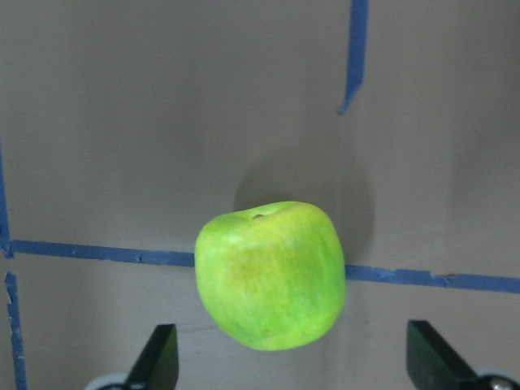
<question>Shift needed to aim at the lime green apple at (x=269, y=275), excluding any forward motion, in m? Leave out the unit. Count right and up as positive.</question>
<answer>[-0.008, 0.015]</answer>
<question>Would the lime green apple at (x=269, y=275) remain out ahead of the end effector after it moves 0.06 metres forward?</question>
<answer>No.</answer>
